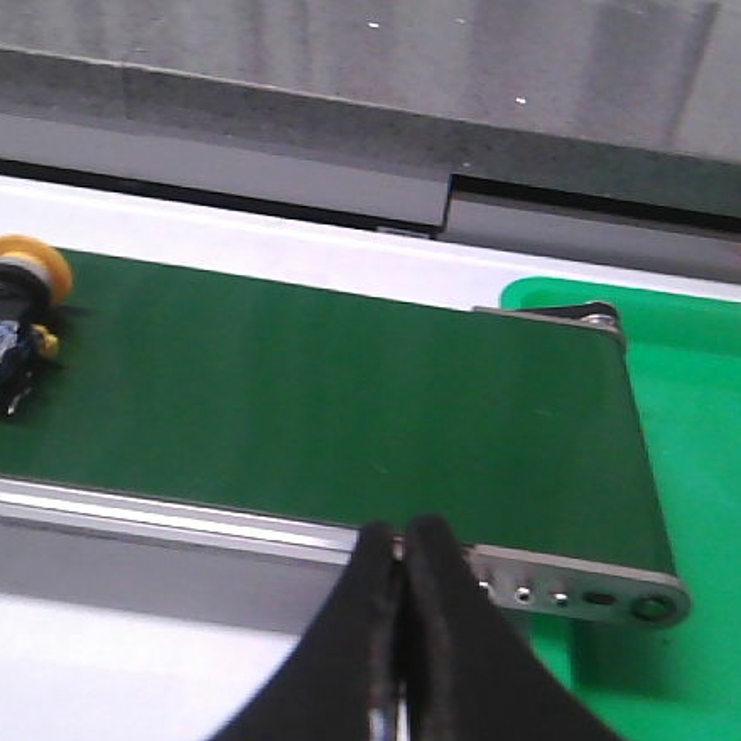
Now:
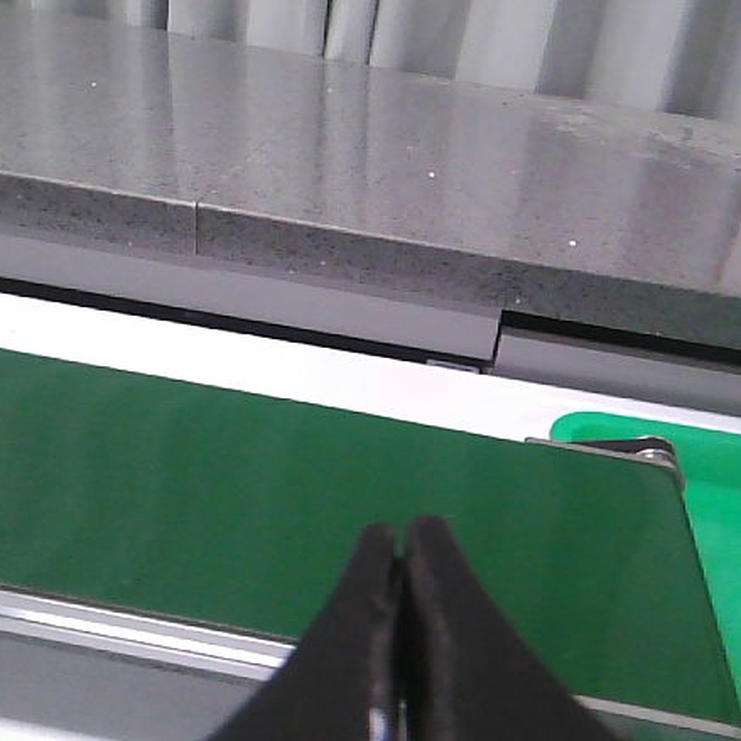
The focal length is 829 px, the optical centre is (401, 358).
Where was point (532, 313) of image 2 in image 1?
[481, 176]
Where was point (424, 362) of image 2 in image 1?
[374, 229]
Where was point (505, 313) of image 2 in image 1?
[454, 176]
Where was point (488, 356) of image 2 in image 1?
[438, 222]
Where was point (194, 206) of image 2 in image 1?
[120, 66]
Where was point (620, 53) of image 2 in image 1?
out of view
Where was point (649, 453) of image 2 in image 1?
[593, 318]
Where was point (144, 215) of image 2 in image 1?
[65, 76]
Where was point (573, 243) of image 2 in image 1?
[522, 101]
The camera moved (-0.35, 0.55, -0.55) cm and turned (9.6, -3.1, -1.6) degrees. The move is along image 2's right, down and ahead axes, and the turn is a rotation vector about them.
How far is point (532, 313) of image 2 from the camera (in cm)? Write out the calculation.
Same point in image 1: (481, 176)
Lens distortion: small
Without the rotation = (481, 176) rotated by (-9.6, 3.1, 1.6) degrees = (527, 320)
Shift in y = 320 - 313 = 7 px, too small to triangulate
Depth: about 58.3 cm
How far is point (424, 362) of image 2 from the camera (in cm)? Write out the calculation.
Same point in image 1: (374, 229)
Lens distortion: small
Without the rotation = (374, 229) rotated by (-9.6, 3.1, 1.6) degrees = (421, 369)
Shift in y = 369 - 362 = 7 px, too small to triangulate
Depth: about 62.1 cm
